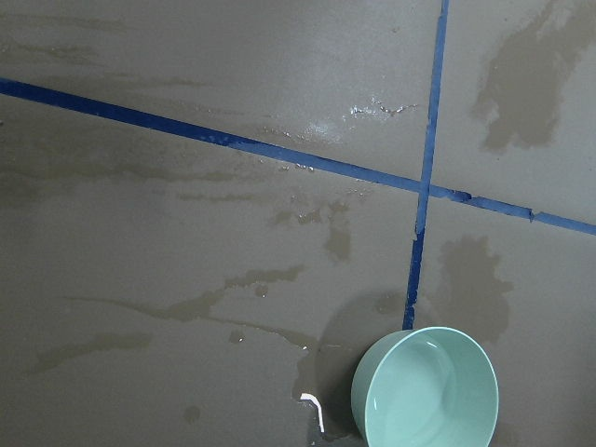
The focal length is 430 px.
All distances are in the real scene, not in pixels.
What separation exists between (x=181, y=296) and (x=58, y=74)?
0.17m

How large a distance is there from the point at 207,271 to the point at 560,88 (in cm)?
39.8

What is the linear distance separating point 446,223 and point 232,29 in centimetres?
24.0

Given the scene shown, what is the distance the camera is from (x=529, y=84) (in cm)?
42.7

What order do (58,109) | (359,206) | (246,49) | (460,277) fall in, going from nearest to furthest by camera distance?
1. (58,109)
2. (246,49)
3. (359,206)
4. (460,277)

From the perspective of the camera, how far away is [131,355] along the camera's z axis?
0.29 meters

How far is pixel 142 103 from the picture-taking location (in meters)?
0.30

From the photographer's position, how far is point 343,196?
350 mm

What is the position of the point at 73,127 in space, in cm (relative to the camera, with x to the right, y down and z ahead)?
(-14.8, -6.5, 28.4)

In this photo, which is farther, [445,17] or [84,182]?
[445,17]

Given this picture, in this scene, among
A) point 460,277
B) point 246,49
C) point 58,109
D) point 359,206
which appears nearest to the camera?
point 58,109

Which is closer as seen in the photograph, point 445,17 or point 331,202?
point 331,202

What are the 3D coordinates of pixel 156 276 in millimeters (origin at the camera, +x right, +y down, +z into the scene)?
(-97, 34, 298)

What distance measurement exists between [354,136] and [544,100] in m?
0.22

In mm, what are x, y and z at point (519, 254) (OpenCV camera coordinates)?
(210, 27, 412)

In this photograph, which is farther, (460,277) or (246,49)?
(460,277)

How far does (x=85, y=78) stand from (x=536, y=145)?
0.40 metres

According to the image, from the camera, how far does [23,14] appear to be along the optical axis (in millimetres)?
276

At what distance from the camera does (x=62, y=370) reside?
276mm

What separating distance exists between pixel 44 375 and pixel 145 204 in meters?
0.12

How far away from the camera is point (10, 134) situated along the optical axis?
271 millimetres

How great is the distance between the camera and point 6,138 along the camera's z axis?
0.886ft

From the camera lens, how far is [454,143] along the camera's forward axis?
39.2 cm
